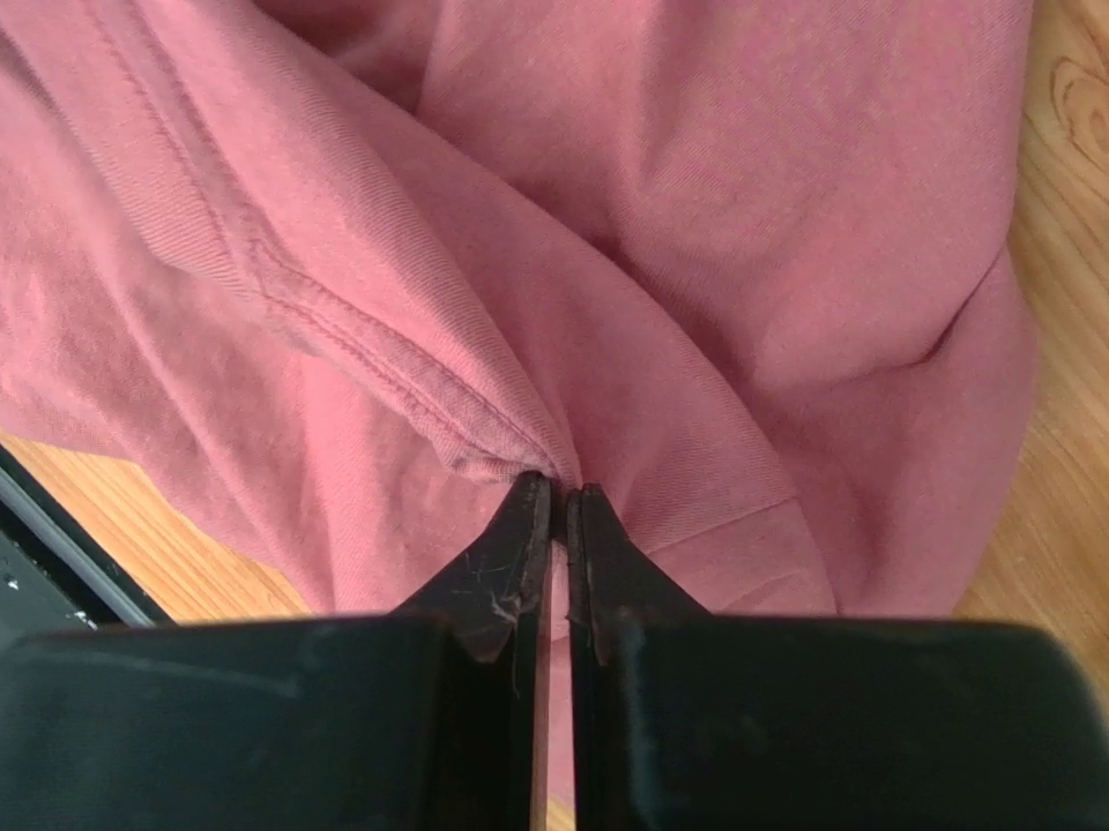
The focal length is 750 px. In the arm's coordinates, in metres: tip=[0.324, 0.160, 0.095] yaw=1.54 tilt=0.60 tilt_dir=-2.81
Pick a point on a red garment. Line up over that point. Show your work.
Red garment: at (333, 255)
Where the gripper would land: (590, 454)
Gap right in the image ≈ -0.045 m
Gap up in the image ≈ 0.048 m
Image right, in the arm's axes = (cos(yaw), sin(yaw)) = (cos(1.54), sin(1.54)) = (0.031, 1.000)
Image up, in the arm's axes = (-sin(yaw), cos(yaw)) = (-1.000, 0.031)
Move = gap right × image right + gap up × image up = -0.045 × (0.031, 1.000) + 0.048 × (-1.000, 0.031) = (-0.049, -0.044) m
Target = tip + move = (0.324, 0.160) + (-0.049, -0.044) = (0.275, 0.116) m
Length of the move = √((-0.049)² + (-0.044)²) = 0.066 m
Lined up before moving (within 0.02 m)? 0.066 ≥ 0.02, so no
